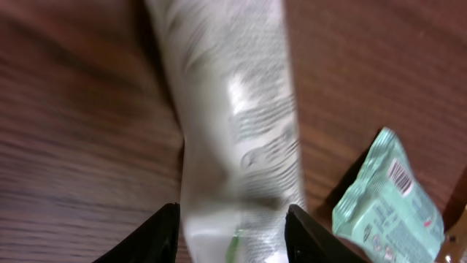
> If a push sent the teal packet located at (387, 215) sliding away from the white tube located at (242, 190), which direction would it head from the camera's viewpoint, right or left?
Right.
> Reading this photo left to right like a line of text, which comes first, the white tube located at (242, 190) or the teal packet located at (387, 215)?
The white tube.
